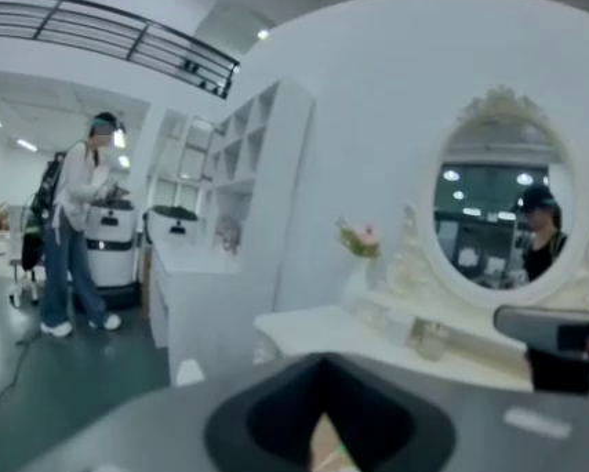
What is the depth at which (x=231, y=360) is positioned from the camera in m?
1.027

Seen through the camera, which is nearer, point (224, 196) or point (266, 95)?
point (266, 95)

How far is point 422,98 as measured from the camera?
65.2cm

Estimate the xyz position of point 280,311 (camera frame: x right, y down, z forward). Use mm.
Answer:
(-83, 420, 1122)

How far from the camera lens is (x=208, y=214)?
158.9 centimetres

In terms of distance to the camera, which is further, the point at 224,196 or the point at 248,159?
the point at 224,196

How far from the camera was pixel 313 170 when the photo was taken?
1086mm

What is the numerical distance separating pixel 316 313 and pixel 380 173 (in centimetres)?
58.7

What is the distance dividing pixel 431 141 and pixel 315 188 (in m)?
0.587

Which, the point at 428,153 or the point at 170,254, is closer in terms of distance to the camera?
the point at 428,153

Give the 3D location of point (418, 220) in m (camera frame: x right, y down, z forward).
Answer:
(0.398, -0.056, 0.600)

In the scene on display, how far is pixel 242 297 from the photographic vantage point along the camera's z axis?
3.451 ft

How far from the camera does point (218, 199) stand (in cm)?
152.3

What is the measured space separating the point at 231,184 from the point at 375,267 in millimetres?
1008

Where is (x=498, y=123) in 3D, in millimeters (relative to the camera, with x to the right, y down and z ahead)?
(637, -381, 440)

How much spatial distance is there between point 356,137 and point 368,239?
517 mm

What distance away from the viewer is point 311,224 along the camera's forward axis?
1.037m

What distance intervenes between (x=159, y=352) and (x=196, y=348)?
2.107ft

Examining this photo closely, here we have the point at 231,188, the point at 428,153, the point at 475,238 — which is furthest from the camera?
the point at 231,188

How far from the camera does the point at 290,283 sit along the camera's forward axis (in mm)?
1092

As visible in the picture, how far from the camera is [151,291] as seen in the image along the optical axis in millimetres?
1329

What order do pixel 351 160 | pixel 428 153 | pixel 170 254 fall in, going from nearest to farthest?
pixel 428 153
pixel 351 160
pixel 170 254

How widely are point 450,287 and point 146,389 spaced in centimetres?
153.2
